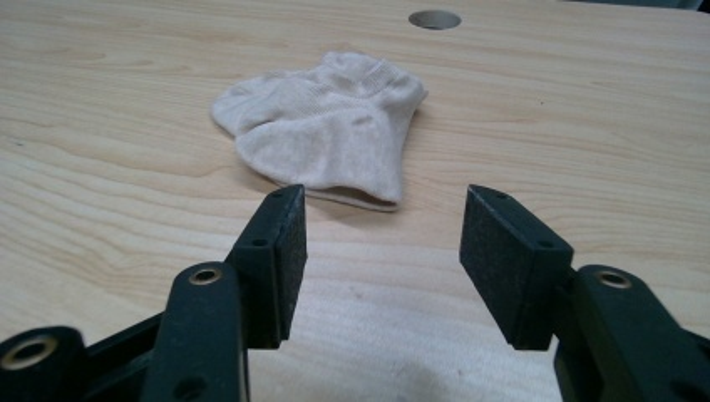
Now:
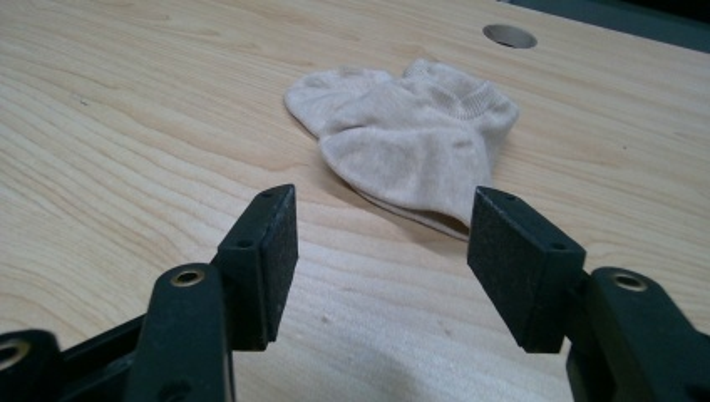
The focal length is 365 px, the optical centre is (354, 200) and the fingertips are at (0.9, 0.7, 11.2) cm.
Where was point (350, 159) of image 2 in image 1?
[262, 153]
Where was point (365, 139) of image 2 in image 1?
[273, 132]
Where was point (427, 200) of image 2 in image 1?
[332, 177]
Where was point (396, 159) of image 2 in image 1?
[303, 146]
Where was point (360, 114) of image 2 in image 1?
[267, 110]
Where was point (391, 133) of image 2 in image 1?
[296, 122]
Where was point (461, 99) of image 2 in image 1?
[360, 80]
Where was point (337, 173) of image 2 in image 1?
[253, 168]
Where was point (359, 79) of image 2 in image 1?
[280, 82]
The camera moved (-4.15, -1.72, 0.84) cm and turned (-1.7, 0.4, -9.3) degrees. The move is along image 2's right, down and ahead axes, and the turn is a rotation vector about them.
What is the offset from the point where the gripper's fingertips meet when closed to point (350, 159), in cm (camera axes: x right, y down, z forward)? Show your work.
In image 1: (262, 153)
Lens distortion: small
Without the rotation = (262, 153) rotated by (1.7, -0.4, 9.3) degrees = (269, 127)
Parallax in x = 269 - 350 = -81 px
Pixels from centre = 269 - 354 = -85 px
Depth = (focal length * move right - pixels from centre * move ahead) / parallax = (365 * (-4.15) - (-85) * 0.84) / (-81) = (-1514.75 - (-71.4)) / (-81) = -1443.35 / (-81) = 17.8 cm
Right of the camera = (x - centre x) * depth / focal length = (350 - 354) * 17.8 / 365 = -0.2 cm
Down from the camera = (y - centre y) * depth / focal length = (159 - 200) * 17.8 / 365 = -2.0 cm
From the fingertips = (right, down, depth) - fingertips = (-0.2, -2.0, 17.8) - (0.9, 0.7, 11.2) = (-1.1, -2.7, 6.6) cm
Would closing now pinch that exact spot? no
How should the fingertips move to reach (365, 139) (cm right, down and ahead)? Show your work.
In image 1: (273, 132)
Lens distortion: small
Without the rotation = (273, 132) rotated by (1.7, -0.4, 9.3) degrees = (283, 108)
Parallax in x = 283 - 365 = -82 px
Pixels from centre = 283 - 354 = -71 px
Depth = (focal length * move right - pixels from centre * move ahead) / parallax = (365 * (-4.15) - (-71) * 0.84) / (-82) = (-1514.75 - (-59.64)) / (-82) = -1455.11 / (-82) = 17.7 cm
Right of the camera = (x - centre x) * depth / focal length = (365 - 354) * 17.7 / 365 = 0.5 cm
Down from the camera = (y - centre y) * depth / focal length = (139 - 200) * 17.7 / 365 = -3.0 cm
From the fingertips = (right, down, depth) - fingertips = (0.5, -3.0, 17.7) - (0.9, 0.7, 11.2) = (-0.4, -3.7, 6.5) cm
Would closing now pinch that exact spot? no
